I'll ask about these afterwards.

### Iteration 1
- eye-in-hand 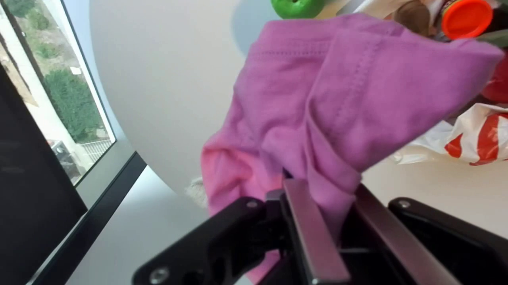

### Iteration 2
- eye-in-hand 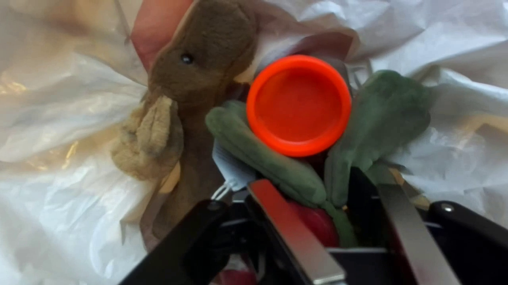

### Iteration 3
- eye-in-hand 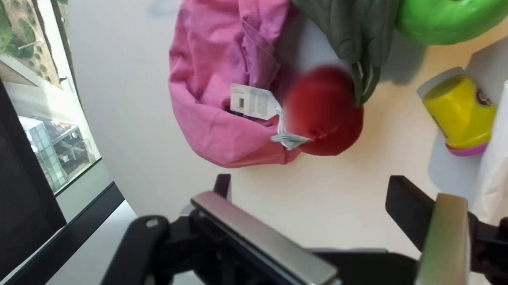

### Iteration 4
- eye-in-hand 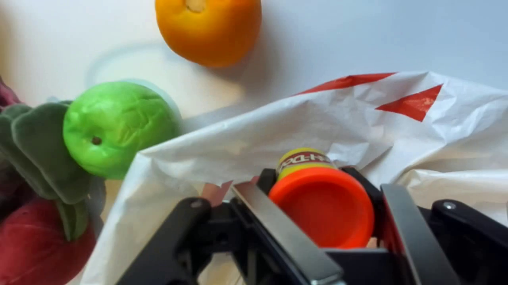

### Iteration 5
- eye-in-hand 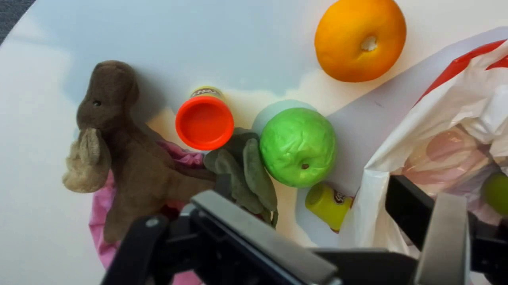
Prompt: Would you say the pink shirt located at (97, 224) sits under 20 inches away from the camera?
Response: yes

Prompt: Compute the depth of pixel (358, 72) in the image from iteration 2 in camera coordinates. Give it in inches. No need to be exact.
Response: 6

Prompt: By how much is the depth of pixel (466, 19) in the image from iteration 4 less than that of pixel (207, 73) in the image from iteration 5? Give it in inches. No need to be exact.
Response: 3

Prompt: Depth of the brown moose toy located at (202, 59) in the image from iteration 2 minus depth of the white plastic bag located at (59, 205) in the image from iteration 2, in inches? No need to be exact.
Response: -1

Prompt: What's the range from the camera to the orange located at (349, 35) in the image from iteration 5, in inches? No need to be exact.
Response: 9

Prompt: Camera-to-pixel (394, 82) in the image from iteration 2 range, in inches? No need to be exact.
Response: 5

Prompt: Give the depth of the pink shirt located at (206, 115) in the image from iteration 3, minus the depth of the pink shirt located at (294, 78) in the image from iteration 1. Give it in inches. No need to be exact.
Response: 6

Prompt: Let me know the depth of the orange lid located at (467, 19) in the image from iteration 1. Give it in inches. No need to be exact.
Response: 14

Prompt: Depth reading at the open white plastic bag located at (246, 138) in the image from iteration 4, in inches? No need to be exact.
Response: 8

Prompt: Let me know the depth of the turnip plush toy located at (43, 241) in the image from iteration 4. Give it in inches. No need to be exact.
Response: 10

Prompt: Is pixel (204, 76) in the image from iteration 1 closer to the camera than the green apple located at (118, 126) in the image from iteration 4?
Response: no

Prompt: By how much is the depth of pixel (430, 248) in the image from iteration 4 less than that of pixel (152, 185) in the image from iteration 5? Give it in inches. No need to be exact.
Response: 7

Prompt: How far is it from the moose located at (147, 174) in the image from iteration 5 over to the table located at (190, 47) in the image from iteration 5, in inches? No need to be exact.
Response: 5

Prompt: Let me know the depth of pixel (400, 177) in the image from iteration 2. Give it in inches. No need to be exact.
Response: 6

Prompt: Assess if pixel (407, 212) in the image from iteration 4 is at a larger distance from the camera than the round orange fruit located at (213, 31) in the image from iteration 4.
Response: no

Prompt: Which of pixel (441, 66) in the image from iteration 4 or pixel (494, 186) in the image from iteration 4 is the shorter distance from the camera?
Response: pixel (494, 186) in the image from iteration 4

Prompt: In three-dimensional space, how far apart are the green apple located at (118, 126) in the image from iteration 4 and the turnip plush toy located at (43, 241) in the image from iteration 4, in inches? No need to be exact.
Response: 5

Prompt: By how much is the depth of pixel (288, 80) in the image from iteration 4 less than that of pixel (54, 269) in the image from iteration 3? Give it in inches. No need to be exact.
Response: 34

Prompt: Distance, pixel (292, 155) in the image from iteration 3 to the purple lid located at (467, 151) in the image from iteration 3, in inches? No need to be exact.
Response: 7

